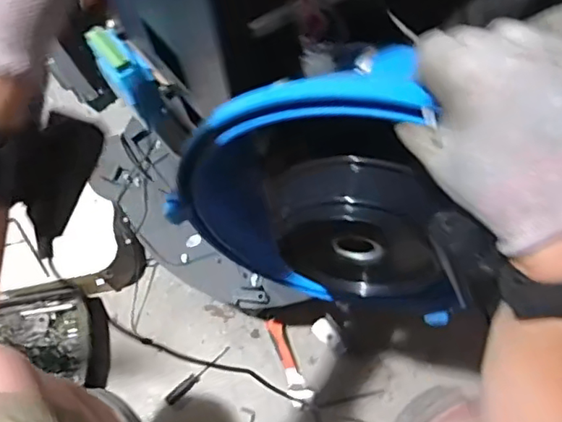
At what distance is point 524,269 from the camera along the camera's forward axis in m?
0.31

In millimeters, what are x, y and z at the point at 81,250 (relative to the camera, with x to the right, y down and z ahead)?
(-352, 73, 1005)

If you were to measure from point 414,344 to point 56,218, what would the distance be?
79.3 centimetres

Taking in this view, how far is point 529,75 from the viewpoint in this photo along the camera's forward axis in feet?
0.93

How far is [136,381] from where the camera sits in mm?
1008

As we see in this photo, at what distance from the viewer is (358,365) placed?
39.48 inches

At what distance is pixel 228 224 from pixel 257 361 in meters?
0.54

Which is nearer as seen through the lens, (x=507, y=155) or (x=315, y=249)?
(x=507, y=155)

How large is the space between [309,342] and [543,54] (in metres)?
0.79

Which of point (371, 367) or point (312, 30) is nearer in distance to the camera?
point (312, 30)

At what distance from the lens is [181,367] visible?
3.357ft

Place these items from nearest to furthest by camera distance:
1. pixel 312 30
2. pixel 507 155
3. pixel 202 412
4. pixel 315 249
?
pixel 507 155 → pixel 312 30 → pixel 315 249 → pixel 202 412

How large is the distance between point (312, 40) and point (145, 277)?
748 mm

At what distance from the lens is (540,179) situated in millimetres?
291

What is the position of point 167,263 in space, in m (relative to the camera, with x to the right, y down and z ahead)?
(-0.185, 0.087, 0.926)

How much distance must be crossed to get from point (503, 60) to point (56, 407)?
484 mm

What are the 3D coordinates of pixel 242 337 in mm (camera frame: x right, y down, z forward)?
(-70, 231, 1019)

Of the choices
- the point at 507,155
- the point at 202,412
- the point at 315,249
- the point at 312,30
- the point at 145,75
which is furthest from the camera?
the point at 202,412

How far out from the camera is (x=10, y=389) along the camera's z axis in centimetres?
49.7

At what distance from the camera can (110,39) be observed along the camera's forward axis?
568 millimetres

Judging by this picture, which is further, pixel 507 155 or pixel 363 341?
pixel 363 341

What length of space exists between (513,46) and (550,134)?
4.9cm

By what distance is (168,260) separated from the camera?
92.1cm
